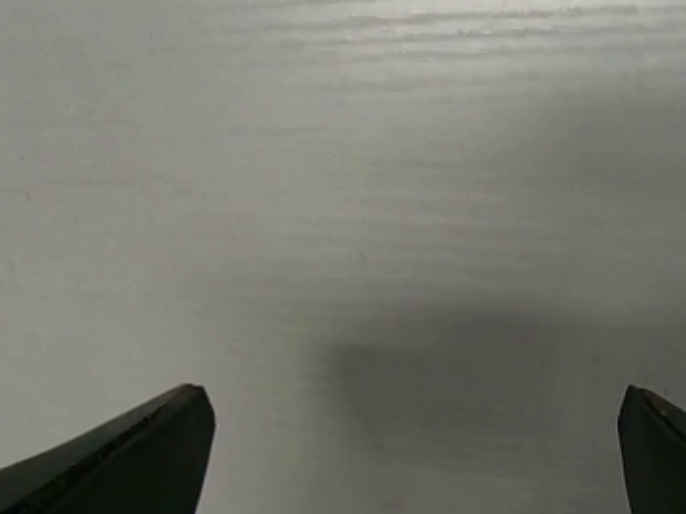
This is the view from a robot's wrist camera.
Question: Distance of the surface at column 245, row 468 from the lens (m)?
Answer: 0.21 metres

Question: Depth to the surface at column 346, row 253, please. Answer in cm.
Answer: 19 centimetres

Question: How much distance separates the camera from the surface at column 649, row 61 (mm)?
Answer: 156 millimetres

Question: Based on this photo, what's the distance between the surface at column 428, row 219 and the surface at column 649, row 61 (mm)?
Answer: 59 millimetres

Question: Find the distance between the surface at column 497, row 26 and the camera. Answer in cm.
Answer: 16 centimetres

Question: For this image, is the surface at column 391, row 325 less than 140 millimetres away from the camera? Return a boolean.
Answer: False

